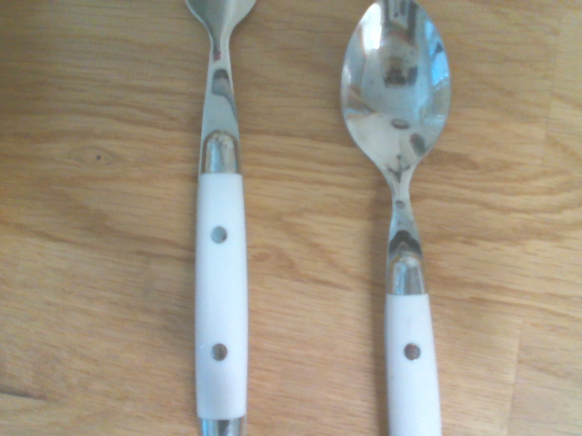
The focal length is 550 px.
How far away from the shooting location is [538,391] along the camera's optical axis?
0.586 feet

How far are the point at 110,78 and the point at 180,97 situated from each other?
0.078 ft

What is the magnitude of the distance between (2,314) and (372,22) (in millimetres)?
149

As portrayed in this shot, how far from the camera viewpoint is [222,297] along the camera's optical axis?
167mm

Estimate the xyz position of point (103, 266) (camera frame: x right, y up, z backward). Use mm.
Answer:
(-61, -17, -180)

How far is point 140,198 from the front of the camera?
18.2 centimetres

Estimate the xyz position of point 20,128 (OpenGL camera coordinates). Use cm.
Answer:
(-8.9, 2.8, -18.3)

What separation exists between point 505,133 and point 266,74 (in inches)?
3.20

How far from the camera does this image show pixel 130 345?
0.179 meters

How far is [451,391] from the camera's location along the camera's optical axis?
17.8cm

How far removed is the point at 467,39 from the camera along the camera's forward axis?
0.185 m

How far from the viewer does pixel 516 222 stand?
18.1 cm

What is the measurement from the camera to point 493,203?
0.596 ft

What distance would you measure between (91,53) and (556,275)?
6.65 inches

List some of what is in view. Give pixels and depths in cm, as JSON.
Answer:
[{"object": "spoon", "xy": [397, 86], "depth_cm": 16.7}]
